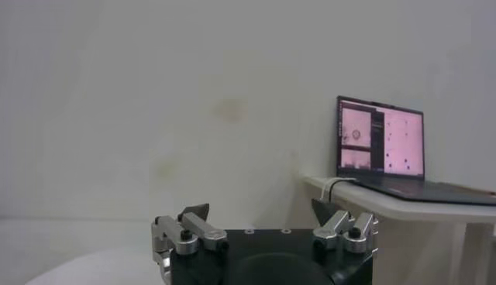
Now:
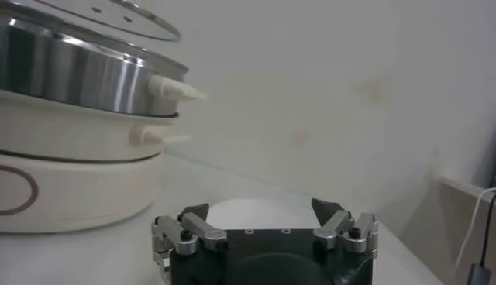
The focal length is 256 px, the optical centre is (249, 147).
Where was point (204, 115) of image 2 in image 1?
[50, 163]
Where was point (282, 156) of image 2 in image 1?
[152, 190]
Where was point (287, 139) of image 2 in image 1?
[154, 171]
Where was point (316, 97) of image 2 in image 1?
[175, 124]
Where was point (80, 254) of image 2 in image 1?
out of view
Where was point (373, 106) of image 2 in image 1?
[232, 124]
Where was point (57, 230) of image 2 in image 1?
out of view
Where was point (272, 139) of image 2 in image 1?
[137, 174]
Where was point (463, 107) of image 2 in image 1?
[305, 113]
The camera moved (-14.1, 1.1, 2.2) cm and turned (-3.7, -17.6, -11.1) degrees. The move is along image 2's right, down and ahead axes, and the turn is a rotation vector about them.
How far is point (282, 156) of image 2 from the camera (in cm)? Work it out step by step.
Same point in image 1: (152, 190)
Lens distortion: small
With the camera's turn undone = (152, 190) rotated by (3.7, 17.6, 11.1) degrees = (231, 160)
Parallax in x = 231 - 282 = -51 px
Pixels from centre = 231 - 249 = -18 px
Depth = (focal length * move right - pixels from centre * move ahead) / parallax = (256 * (-14.1) - (-18) * 2.2) / (-51) = (-3609.6 - (-39.6)) / (-51) = -3570 / (-51) = 70.0 cm
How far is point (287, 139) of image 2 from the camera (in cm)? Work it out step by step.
Same point in image 1: (154, 171)
Lens distortion: small
With the camera's turn undone = (154, 171) rotated by (3.7, 17.6, 11.1) degrees = (235, 143)
Parallax in x = 235 - 287 = -52 px
Pixels from centre = 235 - 249 = -14 px
Depth = (focal length * move right - pixels from centre * move ahead) / parallax = (256 * (-14.1) - (-14) * 2.2) / (-52) = (-3609.6 - (-30.8)) / (-52) = -3578.8 / (-52) = 68.8 cm
